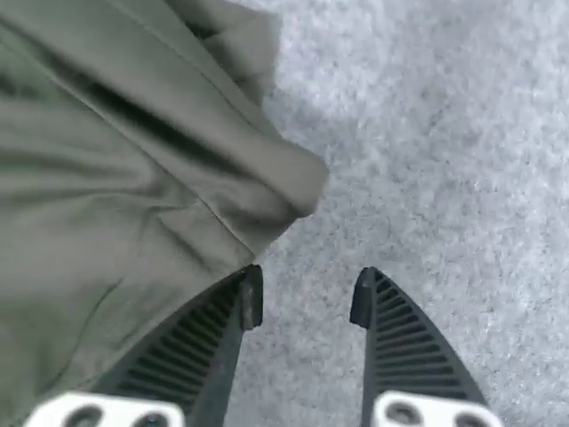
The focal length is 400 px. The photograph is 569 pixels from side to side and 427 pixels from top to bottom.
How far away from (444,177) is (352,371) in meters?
0.093

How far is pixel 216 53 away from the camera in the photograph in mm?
143

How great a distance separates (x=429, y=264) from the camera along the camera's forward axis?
176 millimetres

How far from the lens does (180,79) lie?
0.118m

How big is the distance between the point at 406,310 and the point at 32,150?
0.119 meters

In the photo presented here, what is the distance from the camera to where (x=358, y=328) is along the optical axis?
0.175 meters

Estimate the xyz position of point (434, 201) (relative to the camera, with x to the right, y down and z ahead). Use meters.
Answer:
(0.065, -0.003, 0.171)

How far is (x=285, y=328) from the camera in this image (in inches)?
6.60

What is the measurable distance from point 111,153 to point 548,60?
0.178m

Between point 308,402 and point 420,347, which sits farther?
point 308,402

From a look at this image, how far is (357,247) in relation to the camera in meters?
0.168

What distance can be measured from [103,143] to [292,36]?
76 millimetres

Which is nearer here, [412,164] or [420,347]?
[420,347]

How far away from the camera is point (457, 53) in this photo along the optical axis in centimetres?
16.2

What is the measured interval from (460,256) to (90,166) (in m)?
0.152

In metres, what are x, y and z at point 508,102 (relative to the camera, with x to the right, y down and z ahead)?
(0.096, -0.045, 0.171)

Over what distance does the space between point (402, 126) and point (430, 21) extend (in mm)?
41

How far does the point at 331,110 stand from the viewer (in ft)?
0.509

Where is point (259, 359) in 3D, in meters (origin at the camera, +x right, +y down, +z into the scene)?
(-0.008, 0.062, 0.168)

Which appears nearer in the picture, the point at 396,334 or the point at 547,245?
the point at 396,334

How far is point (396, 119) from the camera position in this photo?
0.529 ft
